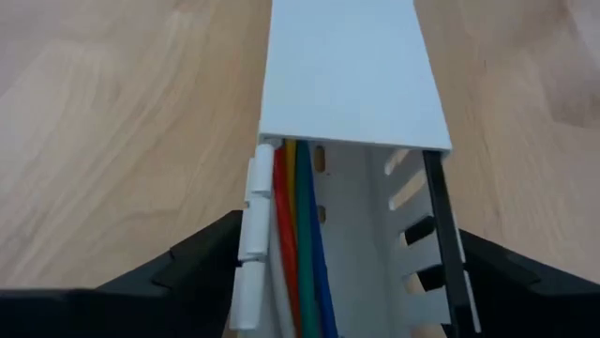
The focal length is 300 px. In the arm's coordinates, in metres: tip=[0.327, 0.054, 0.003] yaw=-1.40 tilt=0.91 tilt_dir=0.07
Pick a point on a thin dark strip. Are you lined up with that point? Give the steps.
Thin dark strip: pixel (441, 225)
Where the gripper would land, going straight down: (327, 230)
Gap right in the picture ≈ 0.020 m
Gap up in the picture ≈ -0.013 m
Picture right, in the arm's axes = (cos(yaw), sin(yaw)) = (cos(-1.40), sin(-1.40)) = (0.170, -0.985)
Picture up, in the arm's axes = (-sin(yaw), cos(yaw)) = (0.985, 0.170)
Move = gap right * picture right + gap up * picture up = 0.020 * (0.170, -0.985) + (-0.013) * (0.985, 0.170) = (-0.009, -0.022) m
Target = tip + move = (0.327, 0.054) + (-0.009, -0.022) = (0.318, 0.032) m
Distance to move = sqrt((-0.009)^2 + (-0.022)^2) = 0.024 m
Lined up (within 0.02 m)? 0.024 >= 0.02, so no
